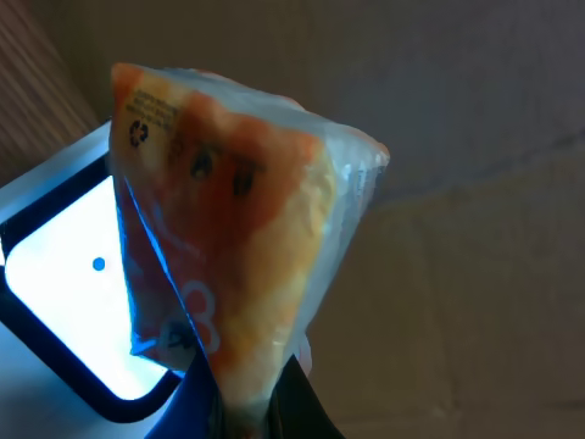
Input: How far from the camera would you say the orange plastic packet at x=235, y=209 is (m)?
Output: The camera is 0.065 m from the orange plastic packet at x=235, y=209.
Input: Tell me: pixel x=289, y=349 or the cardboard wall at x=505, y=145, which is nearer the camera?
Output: The nearer one is pixel x=289, y=349.
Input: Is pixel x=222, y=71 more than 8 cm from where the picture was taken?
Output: yep
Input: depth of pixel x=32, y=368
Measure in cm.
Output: 9.7 cm, roughly.
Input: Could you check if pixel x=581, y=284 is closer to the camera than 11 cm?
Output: nope
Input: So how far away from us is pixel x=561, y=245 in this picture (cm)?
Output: Somewhere near 19.1 cm.
